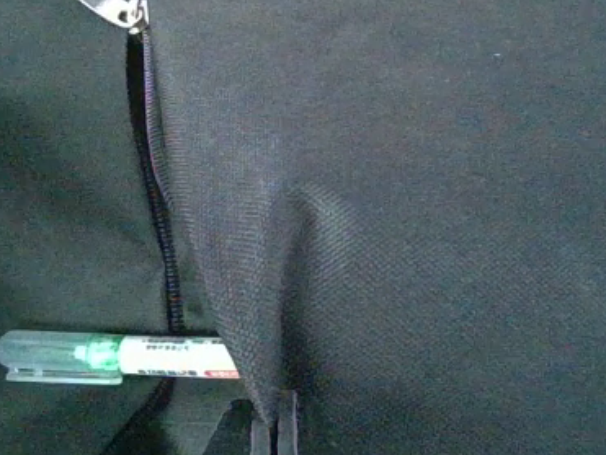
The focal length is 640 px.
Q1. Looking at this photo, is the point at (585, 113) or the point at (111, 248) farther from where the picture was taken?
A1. point at (111, 248)

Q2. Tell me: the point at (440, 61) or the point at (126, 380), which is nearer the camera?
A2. point at (440, 61)

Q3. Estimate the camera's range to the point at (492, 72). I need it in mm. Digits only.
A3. 178

